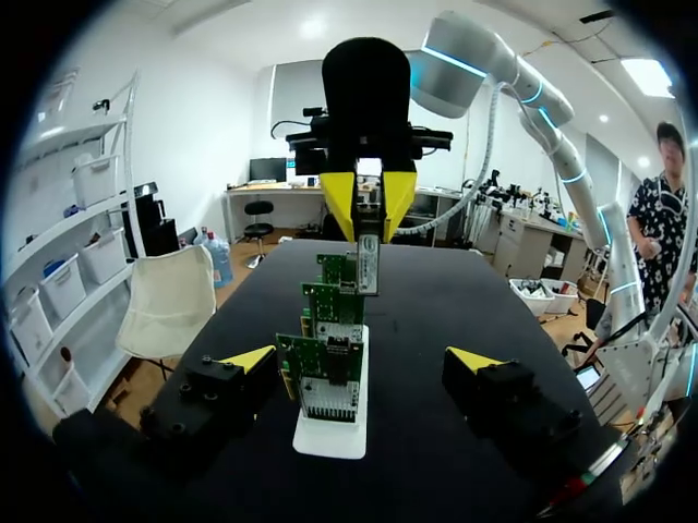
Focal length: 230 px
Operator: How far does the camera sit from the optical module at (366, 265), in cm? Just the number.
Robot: 14.2
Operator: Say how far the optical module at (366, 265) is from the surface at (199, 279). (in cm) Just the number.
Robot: 113.8
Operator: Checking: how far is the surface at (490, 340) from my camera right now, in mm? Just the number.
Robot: 357
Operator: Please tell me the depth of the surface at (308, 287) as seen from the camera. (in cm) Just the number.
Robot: 22.5
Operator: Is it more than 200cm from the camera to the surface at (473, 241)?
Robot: yes
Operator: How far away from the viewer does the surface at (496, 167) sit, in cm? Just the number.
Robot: 254.1
